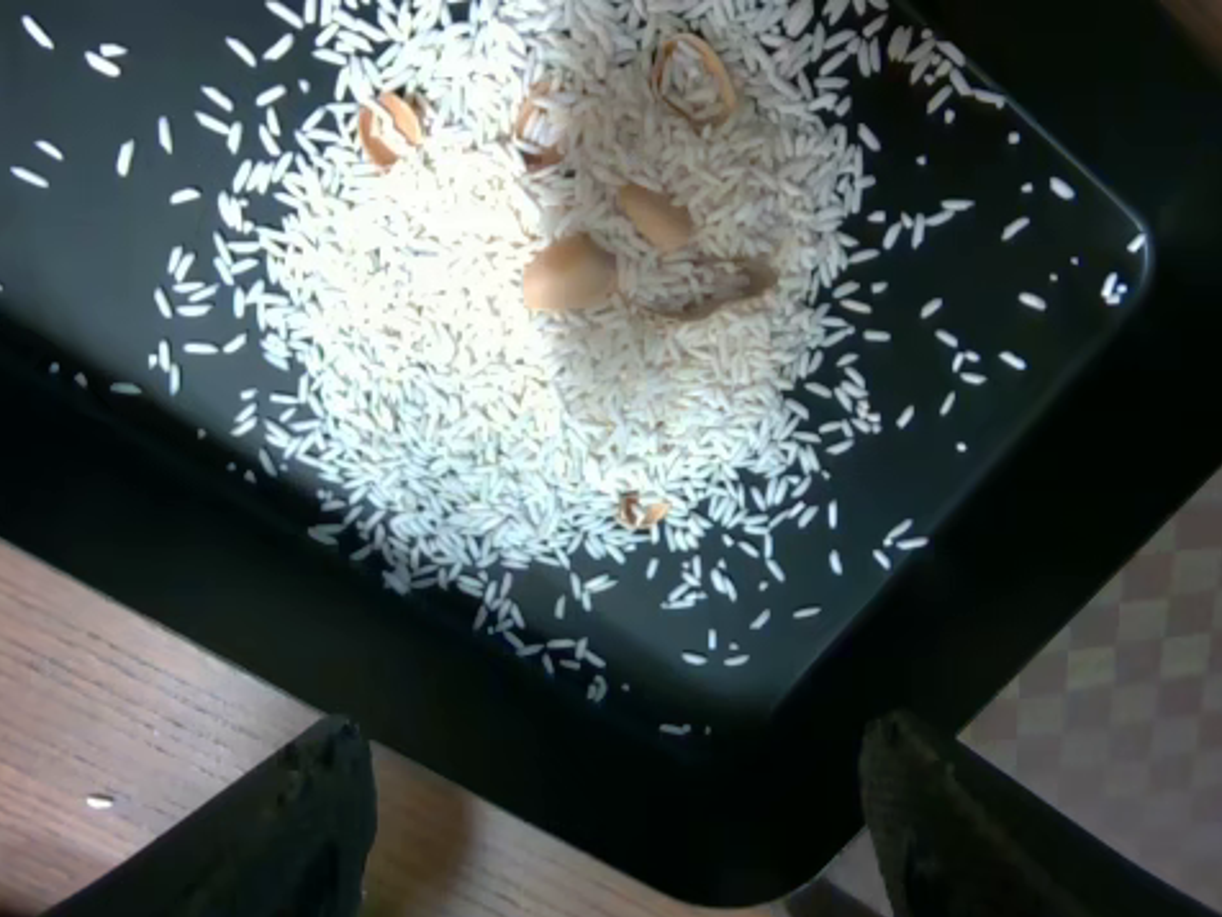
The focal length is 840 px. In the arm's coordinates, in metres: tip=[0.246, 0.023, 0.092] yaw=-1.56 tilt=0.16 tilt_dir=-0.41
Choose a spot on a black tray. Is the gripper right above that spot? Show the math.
Black tray: at (73, 466)
Going straight down, the gripper lands at: (580, 479)
Offset right in the image ≈ -0.104 m
Offset up in the image ≈ 0.008 m
Image right, in the arm's axes = (cos(yaw), sin(yaw)) = (cos(-1.56), sin(-1.56)) = (0.011, -1.000)
Image up, in the arm's axes = (-sin(yaw), cos(yaw)) = (1.000, 0.011)
Move = offset right × image right + offset up × image up = -0.104 × (0.011, -1.000) + 0.008 × (1.000, 0.011) = (0.007, 0.104) m
Goal = tip + move = (0.246, 0.023) + (0.007, 0.104) = (0.253, 0.127) m
Length of the move = √(0.007² + 0.104²) = 0.104 m
Lined up (within 0.02 m)? 0.104 ≥ 0.02, so no
